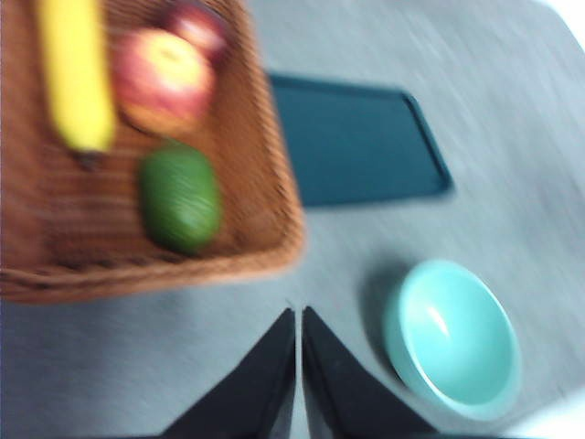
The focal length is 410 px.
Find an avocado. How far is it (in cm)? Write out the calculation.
Position in the image: (180, 198)
Edges: (173, 141), (186, 254)
Size in pixels = sqrt((186 - 173)^2 + (254 - 141)^2) = 114 px
Physical size ≈ 8.3 cm
Depth = focal length * physical size / size in pixels = 410 * 8.3 / 114 = 29.9 cm
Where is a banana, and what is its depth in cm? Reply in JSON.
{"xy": [76, 77], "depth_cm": 28.7}
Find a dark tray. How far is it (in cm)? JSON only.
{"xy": [356, 137], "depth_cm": 47.5}
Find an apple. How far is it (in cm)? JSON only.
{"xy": [165, 77], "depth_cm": 29.6}
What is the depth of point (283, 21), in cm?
51.3
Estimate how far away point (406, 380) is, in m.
0.33
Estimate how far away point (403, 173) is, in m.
0.48
